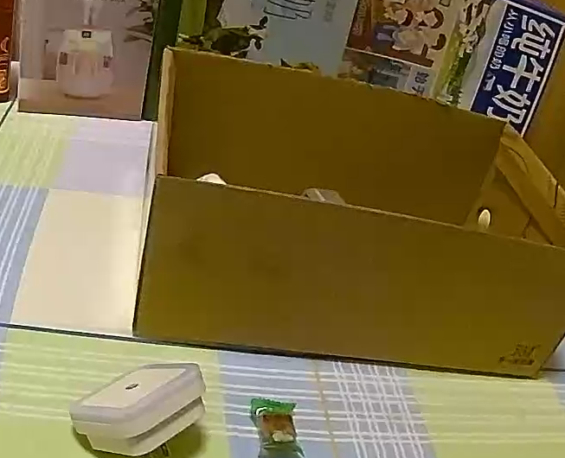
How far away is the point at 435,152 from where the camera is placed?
24.48 inches

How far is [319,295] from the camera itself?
1.407 ft

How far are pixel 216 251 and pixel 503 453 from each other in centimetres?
25.8

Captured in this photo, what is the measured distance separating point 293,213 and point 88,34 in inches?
14.09

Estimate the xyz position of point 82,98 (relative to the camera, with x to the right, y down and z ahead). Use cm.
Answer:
(-20.8, -14.4, 65.9)

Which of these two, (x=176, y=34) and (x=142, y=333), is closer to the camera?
(x=142, y=333)

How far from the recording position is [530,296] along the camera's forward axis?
1.491 feet

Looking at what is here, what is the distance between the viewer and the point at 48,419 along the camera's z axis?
35.8cm

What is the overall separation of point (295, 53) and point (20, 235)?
35.7 cm

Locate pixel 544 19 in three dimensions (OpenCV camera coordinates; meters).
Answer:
(0.333, -0.265, 0.730)

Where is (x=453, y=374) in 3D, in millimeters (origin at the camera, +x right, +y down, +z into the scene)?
(140, 111, 495)

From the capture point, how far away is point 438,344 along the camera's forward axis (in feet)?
1.554

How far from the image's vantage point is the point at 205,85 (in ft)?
1.822

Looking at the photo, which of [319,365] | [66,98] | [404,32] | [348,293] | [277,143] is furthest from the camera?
[404,32]

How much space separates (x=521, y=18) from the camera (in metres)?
0.728

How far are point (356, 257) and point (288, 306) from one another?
0.190 feet

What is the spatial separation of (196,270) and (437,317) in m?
0.177

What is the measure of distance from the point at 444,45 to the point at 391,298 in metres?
0.425

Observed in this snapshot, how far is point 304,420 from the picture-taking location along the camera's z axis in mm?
417

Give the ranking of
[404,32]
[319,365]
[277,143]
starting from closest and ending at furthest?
[319,365]
[277,143]
[404,32]

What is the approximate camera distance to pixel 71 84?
646 mm

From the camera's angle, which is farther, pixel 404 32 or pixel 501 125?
pixel 404 32

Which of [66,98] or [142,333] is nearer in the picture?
[142,333]
